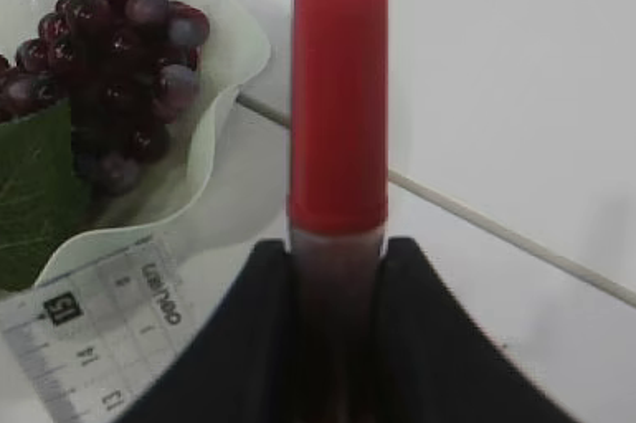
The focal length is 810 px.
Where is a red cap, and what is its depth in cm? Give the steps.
Pixel: (341, 12)
Edges: (293, 106), (386, 106)
Span in the image = 386 - 293 = 93 px
Real span ~ 1.1 cm
Depth = focal length * real span / span in the image = 810 * 1.1 / 93 = 9.6 cm
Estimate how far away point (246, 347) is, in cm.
8.7
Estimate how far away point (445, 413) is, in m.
0.075
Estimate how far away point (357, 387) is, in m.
0.104
